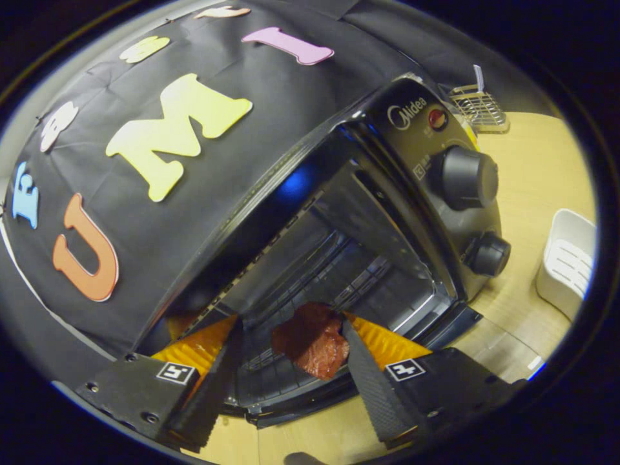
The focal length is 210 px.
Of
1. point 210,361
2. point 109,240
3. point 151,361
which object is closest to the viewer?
point 151,361

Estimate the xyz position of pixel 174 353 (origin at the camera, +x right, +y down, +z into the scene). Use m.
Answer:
(-0.070, 0.075, 0.075)

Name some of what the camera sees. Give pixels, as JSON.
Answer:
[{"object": "open oven", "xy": [348, 258]}, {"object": "food", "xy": [312, 342]}]

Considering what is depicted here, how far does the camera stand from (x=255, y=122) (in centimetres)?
40.8

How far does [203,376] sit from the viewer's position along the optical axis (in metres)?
0.062

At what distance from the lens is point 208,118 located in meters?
0.375

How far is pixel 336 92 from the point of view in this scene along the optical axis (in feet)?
1.358

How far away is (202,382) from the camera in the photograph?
0.057 m

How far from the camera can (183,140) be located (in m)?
0.379

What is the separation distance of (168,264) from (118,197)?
23.7 cm

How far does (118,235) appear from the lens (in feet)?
1.123

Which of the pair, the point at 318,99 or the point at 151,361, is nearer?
the point at 151,361

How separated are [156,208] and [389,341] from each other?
0.512m

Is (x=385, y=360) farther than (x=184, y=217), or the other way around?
(x=184, y=217)

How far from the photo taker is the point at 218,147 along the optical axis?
1.327 ft

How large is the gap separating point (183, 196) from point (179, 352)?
42.5cm

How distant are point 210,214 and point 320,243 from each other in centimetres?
26.6

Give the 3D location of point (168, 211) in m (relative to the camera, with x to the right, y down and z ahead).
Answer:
(-0.322, -0.058, 0.394)
